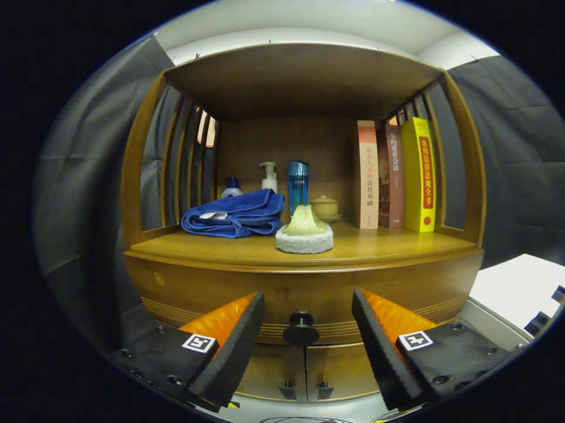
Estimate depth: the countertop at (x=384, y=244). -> Somewhere near 27.7 cm.
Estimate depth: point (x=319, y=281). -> Somewhere near 21.4 cm.
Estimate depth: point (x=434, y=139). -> Somewhere near 31.2 cm.
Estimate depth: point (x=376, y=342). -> Somewhere near 6.7 cm.
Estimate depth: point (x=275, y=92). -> Somewhere near 45.0 cm.
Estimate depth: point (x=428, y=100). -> Somewhere near 30.0 cm.
